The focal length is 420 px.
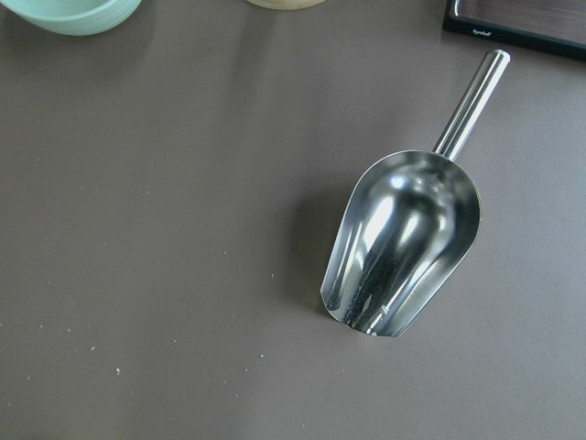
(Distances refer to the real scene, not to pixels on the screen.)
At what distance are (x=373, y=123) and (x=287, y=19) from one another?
0.12 meters

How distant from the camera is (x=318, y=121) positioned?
1.205 ft

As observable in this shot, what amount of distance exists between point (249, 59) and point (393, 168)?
16.4cm

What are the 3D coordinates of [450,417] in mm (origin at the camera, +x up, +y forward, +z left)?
(-154, 327, -121)

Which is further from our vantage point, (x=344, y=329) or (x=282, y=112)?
(x=282, y=112)

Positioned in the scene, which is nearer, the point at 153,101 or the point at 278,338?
the point at 278,338

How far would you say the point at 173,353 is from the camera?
0.33 metres

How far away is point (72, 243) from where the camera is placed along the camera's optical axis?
0.35 metres

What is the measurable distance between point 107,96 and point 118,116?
0.02m

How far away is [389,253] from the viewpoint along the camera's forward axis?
0.33m

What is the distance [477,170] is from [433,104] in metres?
0.07

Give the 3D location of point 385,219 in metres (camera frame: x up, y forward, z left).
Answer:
(-0.001, 0.334, -0.073)

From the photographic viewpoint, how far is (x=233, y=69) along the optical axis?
37.5 centimetres

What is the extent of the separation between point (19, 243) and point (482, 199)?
38.6 centimetres

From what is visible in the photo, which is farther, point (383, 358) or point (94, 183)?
point (94, 183)

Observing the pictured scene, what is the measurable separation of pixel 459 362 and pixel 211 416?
0.20 metres

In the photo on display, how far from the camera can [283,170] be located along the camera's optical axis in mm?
360

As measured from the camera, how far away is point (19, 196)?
0.35 meters

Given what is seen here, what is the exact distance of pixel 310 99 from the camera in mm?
371

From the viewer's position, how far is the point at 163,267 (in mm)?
345

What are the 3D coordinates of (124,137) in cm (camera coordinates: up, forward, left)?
(7.0, 36.3, 14.5)
